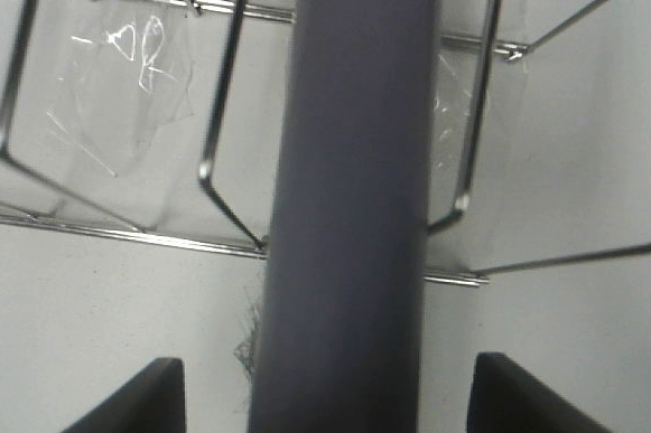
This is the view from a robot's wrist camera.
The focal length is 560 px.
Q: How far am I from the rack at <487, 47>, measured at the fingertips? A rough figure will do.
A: about 14 centimetres
